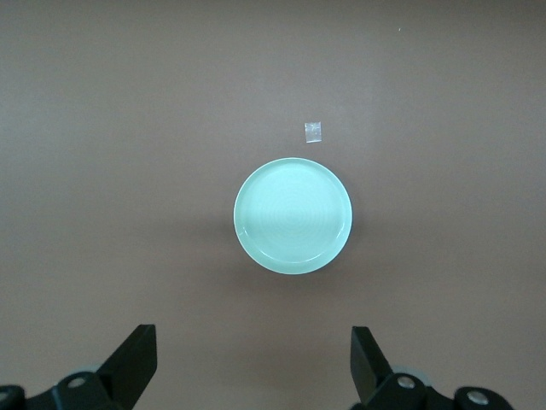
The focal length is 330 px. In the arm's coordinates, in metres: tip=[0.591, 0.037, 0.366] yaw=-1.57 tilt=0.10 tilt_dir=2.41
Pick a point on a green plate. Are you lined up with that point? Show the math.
Green plate: pixel (293, 213)
Where the gripper would land: (284, 209)
Gap right in the image ≈ 0.013 m
Gap up in the image ≈ -0.006 m
Image right, in the arm's axes = (cos(yaw), sin(yaw)) = (cos(-1.57), sin(-1.57)) = (0.001, -1.000)
Image up, in the arm's axes = (-sin(yaw), cos(yaw)) = (1.000, 0.001)
Move = gap right · image right + gap up · image up = 0.013 · (0.001, -1.000) + (-0.006) · (1.000, 0.001) = (-0.006, -0.013) m
Target = tip + move = (0.591, 0.037) + (-0.006, -0.013) = (0.585, 0.024) m
Length of the move = √((-0.006)² + (-0.013)²) = 0.014 m
Lined up (within 0.02 m)? 0.014 < 0.02, so yes
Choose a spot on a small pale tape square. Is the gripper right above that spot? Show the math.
Small pale tape square: pixel (313, 134)
Where the gripper would land: (284, 209)
Gap right in the image ≈ 0.047 m
Gap up in the image ≈ 0.117 m
Image right, in the arm's axes = (cos(yaw), sin(yaw)) = (cos(-1.57), sin(-1.57)) = (0.001, -1.000)
Image up, in the arm's axes = (-sin(yaw), cos(yaw)) = (1.000, 0.001)
Move = gap right · image right + gap up · image up = 0.047 · (0.001, -1.000) + 0.117 · (1.000, 0.001) = (0.117, -0.047) m
Target = tip + move = (0.591, 0.037) + (0.117, -0.047) = (0.708, -0.010) m
Length of the move = √(0.117² + (-0.047)²) = 0.126 m
Lined up (within 0.02 m)? 0.126 ≥ 0.02, so no
